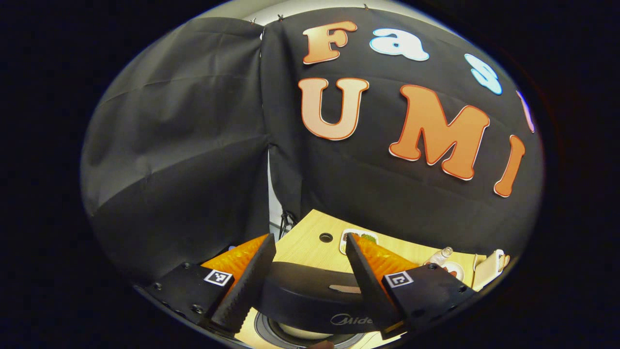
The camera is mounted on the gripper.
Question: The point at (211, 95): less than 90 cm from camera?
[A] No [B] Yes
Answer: [B] Yes

